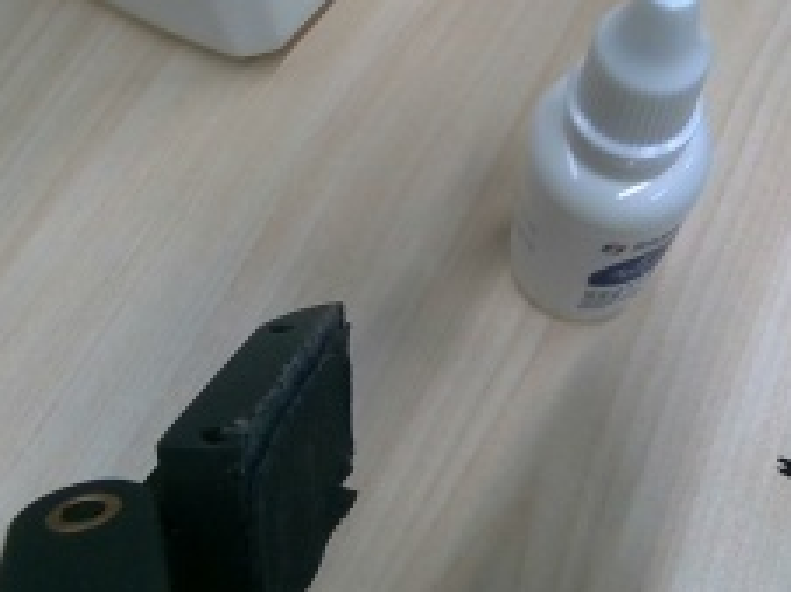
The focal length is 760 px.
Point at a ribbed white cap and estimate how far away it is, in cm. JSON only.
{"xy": [649, 75], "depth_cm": 9.6}
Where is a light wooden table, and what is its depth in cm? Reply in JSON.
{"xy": [33, 201], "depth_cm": 16.5}
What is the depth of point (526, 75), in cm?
18.2
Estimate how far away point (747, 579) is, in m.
0.148
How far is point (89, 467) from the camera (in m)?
0.147
